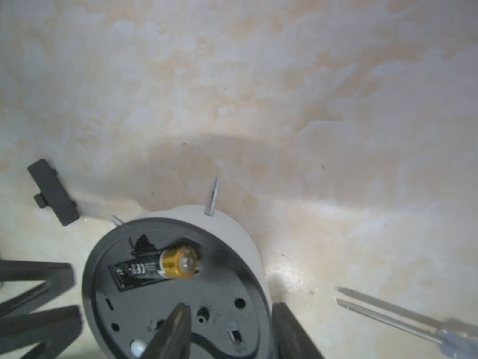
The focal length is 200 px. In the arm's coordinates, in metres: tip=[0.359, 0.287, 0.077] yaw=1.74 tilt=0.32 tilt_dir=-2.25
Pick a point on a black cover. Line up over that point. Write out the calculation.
Black cover: pixel (53, 192)
Going straight down, the gripper lands at: (243, 296)
Gap right in the image ≈ -0.179 m
Gap up in the image ≈ 0.028 m
Image right, in the arm's axes = (cos(yaw), sin(yaw)) = (cos(1.74), sin(1.74)) = (-0.168, 0.986)
Image up, in the arm's axes = (-sin(yaw), cos(yaw)) = (-0.986, -0.168)
Move = gap right * image right + gap up * image up = -0.179 * (-0.168, 0.986) + 0.028 * (-0.986, -0.168) = (0.002, -0.181) m
New position = tip + move = (0.359, 0.287) + (0.002, -0.181) = (0.361, 0.106) m
Distance to move = sqrt(0.002^2 + (-0.181)^2) = 0.181 m
Lined up already (within 0.02 m)? 0.181 >= 0.02, so no
